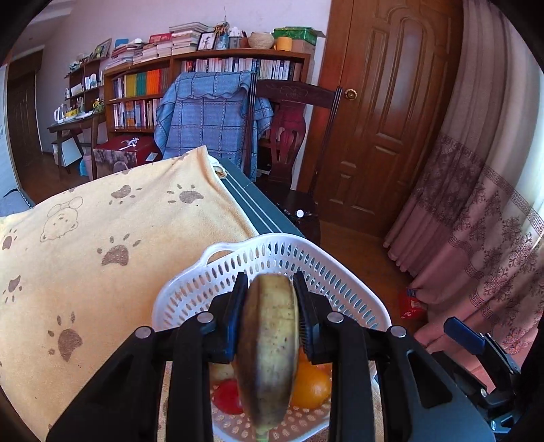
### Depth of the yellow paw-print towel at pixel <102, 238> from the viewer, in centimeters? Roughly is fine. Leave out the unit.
24

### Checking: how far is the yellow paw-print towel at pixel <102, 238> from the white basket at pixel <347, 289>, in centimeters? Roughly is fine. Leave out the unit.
34

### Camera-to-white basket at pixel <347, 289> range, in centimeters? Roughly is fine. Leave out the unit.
18

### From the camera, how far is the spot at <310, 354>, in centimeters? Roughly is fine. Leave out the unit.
7

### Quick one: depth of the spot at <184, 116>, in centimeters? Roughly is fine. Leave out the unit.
93

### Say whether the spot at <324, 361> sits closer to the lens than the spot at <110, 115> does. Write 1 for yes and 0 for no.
1

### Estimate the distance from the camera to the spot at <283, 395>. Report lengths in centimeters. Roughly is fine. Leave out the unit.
6

